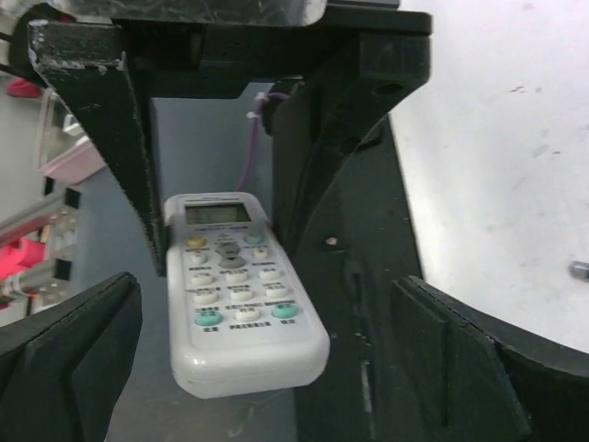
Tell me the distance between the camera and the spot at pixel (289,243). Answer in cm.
18.9
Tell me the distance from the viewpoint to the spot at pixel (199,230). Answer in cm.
19.4
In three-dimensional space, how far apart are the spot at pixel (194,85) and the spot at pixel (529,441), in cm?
15.4
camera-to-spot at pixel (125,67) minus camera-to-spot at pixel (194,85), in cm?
-6.8
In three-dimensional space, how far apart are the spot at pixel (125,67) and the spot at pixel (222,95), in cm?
8.6
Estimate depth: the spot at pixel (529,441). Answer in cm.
7.1
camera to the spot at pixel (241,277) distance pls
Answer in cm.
16.0
